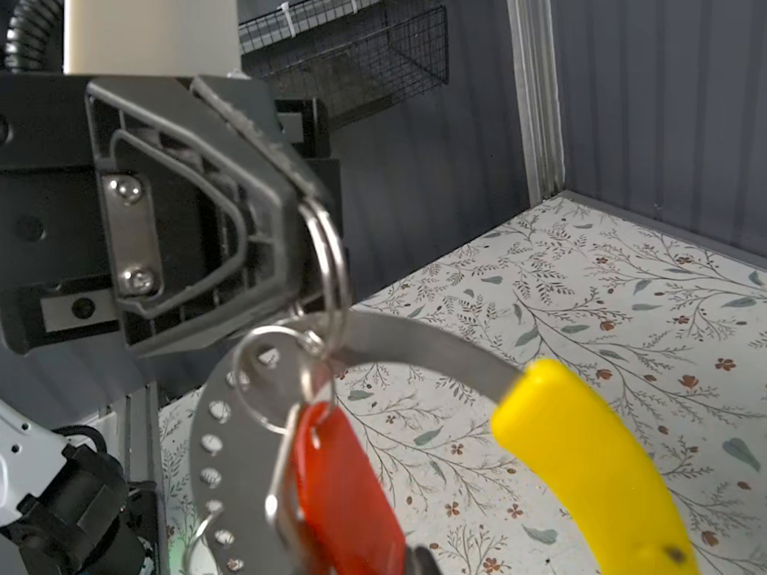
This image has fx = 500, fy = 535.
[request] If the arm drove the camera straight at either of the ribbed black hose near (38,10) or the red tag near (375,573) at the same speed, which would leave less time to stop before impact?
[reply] the red tag
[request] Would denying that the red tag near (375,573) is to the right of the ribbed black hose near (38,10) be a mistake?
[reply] yes
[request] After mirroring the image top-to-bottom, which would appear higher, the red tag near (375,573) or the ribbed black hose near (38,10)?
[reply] the red tag
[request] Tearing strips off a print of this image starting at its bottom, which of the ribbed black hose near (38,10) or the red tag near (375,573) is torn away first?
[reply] the red tag
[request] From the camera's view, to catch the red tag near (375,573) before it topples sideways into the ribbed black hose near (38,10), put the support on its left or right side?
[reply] left
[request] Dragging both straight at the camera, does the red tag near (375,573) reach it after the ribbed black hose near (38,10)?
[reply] no
